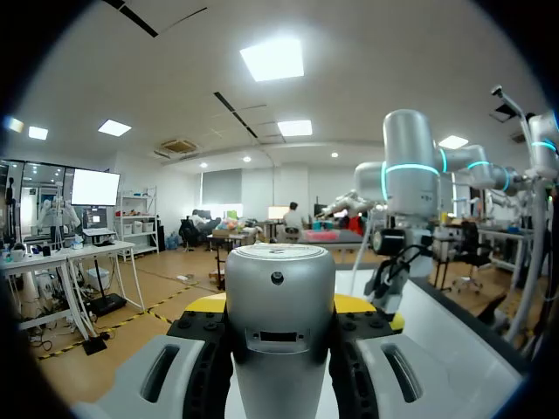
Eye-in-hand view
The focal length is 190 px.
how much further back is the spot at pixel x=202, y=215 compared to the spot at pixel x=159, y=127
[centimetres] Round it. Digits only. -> 277
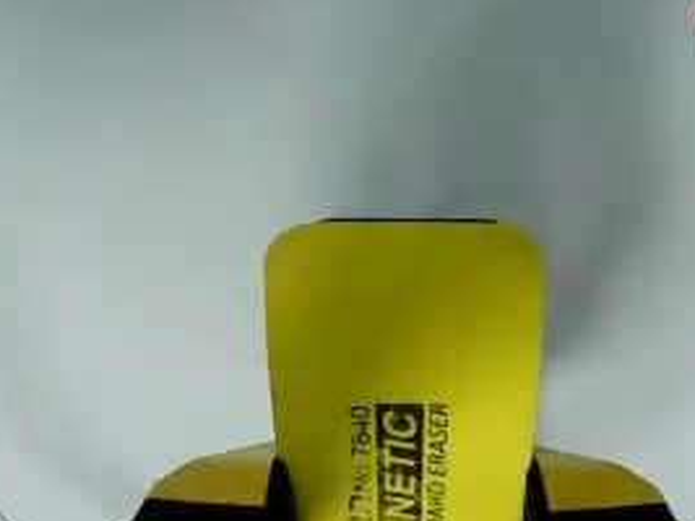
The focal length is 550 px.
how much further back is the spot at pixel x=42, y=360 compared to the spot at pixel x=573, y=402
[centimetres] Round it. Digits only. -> 4
